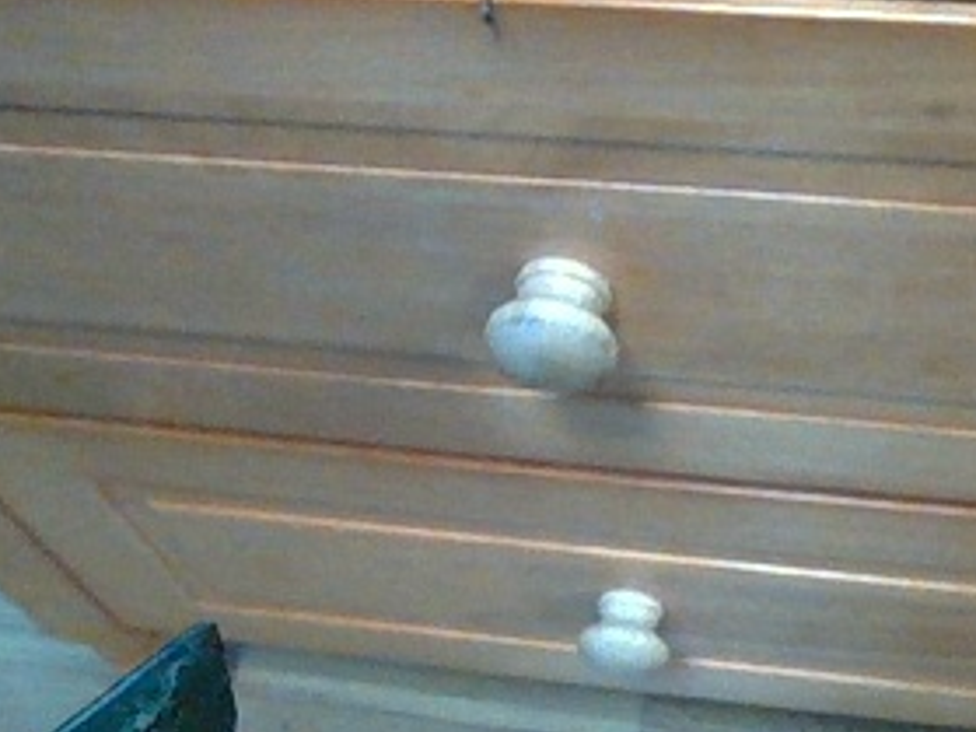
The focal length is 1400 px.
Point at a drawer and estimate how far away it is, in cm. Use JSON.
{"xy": [834, 604], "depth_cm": 37.4}
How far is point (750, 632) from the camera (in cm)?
39.9
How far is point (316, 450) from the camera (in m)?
0.345
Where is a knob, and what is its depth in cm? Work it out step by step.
Location: (554, 341)
Edge pixels: (552, 257), (552, 390)
Size in the image = 390 − 257 = 133 px
Physical size ≈ 2.5 cm
Depth = focal length × physical size / size in the image = 1400 × 2.5 / 133 = 26.3 cm
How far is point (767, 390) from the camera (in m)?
0.290
